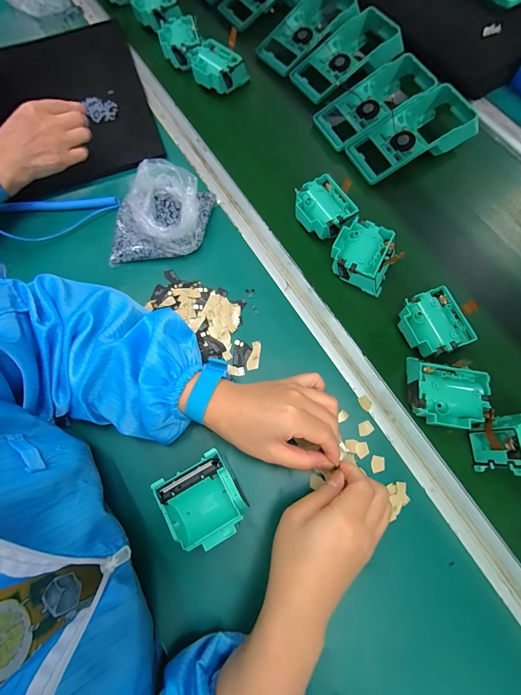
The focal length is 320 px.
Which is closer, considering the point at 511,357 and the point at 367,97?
the point at 511,357

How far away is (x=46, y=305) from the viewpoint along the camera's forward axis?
1.036ft

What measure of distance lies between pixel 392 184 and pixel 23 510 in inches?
23.05

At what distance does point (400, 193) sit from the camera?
1.597ft

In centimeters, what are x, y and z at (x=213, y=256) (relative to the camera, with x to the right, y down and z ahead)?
(-6.5, -12.6, 44.1)

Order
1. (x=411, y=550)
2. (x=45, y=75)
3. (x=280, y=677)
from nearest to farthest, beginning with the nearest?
(x=280, y=677) < (x=411, y=550) < (x=45, y=75)

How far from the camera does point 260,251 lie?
43.8 centimetres

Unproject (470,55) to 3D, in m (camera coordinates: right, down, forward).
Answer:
(0.356, -0.495, 0.540)

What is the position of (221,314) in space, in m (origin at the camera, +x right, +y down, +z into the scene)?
(-0.050, -0.041, 0.403)

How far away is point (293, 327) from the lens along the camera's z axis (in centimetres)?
40.4

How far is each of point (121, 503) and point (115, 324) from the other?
20.3 centimetres

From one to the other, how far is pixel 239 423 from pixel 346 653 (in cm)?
25.0

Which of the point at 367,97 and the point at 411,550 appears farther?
the point at 367,97

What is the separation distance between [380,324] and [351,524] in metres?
0.251

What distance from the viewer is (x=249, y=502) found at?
0.342 metres

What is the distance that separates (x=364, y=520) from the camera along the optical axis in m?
0.261

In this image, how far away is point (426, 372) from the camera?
1.173ft

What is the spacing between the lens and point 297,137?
0.540m

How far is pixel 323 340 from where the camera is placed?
39.9cm

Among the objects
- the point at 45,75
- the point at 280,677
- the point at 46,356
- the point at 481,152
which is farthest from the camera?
the point at 45,75

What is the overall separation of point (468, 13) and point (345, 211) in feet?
1.656

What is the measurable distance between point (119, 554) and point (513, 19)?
95.5 cm

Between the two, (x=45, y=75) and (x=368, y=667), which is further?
(x=45, y=75)
